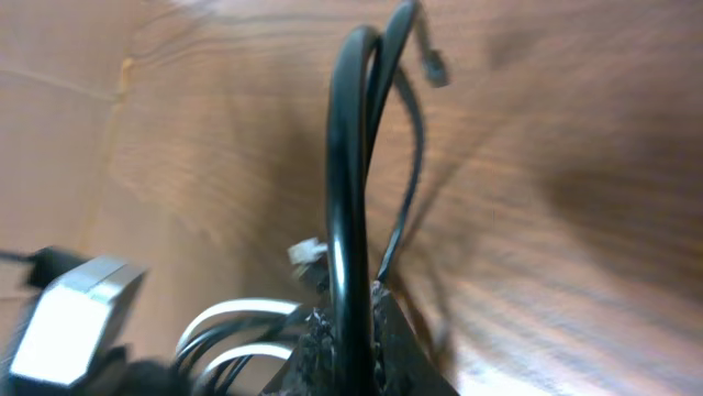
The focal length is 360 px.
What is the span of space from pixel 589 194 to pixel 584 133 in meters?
0.025

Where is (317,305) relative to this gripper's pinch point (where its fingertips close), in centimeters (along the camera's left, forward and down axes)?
(1.9, 13.2, 3.5)

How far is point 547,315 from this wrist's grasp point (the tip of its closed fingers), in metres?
0.092

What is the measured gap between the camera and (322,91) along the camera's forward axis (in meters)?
0.258

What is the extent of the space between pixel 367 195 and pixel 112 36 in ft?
2.219

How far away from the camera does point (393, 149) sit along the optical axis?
0.206 m

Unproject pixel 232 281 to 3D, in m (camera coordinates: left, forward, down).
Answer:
(0.098, 0.300, 0.071)

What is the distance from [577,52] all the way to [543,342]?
0.120m

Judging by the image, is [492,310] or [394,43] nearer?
[394,43]

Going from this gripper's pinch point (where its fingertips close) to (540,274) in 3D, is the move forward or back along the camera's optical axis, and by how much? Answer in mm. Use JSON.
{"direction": "forward", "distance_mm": 49}

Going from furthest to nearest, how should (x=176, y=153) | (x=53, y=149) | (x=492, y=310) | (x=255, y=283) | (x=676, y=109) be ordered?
(x=53, y=149) → (x=176, y=153) → (x=255, y=283) → (x=492, y=310) → (x=676, y=109)

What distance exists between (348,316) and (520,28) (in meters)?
0.162

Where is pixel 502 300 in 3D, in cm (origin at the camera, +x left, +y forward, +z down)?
(-6.6, 15.3, 4.5)

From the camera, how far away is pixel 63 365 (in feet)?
0.472

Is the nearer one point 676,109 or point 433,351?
point 676,109

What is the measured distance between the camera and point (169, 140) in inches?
17.82

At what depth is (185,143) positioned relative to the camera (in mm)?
417

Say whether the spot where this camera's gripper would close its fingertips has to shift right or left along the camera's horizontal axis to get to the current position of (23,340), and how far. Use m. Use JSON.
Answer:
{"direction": "left", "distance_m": 0.130}

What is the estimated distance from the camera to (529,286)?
0.479 ft

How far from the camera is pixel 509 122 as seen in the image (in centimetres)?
16.3

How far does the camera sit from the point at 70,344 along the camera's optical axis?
0.472ft

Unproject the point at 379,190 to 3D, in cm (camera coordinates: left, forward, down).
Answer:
(-1.8, 20.8, -0.3)

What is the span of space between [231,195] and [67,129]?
50.7 cm

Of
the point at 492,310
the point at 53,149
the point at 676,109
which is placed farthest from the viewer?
the point at 53,149

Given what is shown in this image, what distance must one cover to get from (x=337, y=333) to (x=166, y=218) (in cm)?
40.8

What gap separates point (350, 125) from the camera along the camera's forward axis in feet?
0.243

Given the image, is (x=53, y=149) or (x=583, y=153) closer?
(x=583, y=153)
